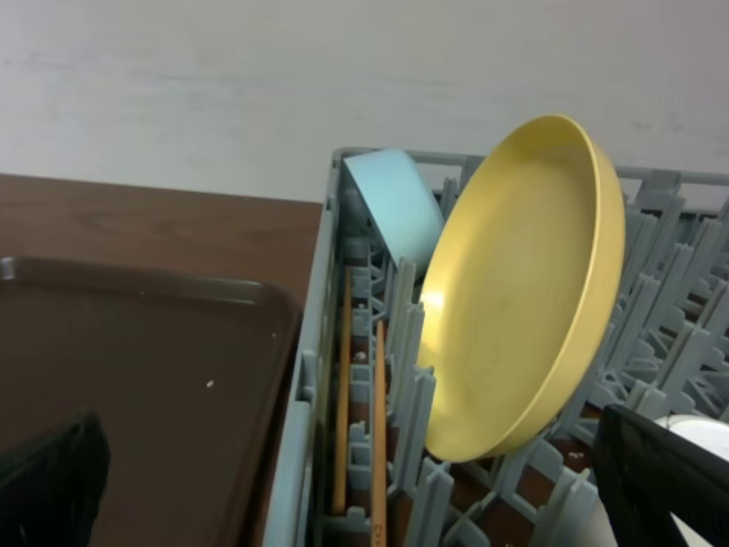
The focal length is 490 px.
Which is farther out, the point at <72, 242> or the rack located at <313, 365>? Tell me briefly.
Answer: It would be the point at <72, 242>.
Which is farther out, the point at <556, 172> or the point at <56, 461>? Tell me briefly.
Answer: It would be the point at <556, 172>.
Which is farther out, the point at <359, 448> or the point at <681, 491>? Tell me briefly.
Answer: It would be the point at <359, 448>.
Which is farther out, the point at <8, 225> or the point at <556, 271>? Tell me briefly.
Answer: It would be the point at <8, 225>.
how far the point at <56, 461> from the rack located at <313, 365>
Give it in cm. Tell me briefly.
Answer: Approximately 15.2 cm.
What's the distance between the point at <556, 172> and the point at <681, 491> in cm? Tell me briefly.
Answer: The distance is about 21.7 cm.
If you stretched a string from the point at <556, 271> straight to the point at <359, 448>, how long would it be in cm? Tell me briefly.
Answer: ~14.3 cm
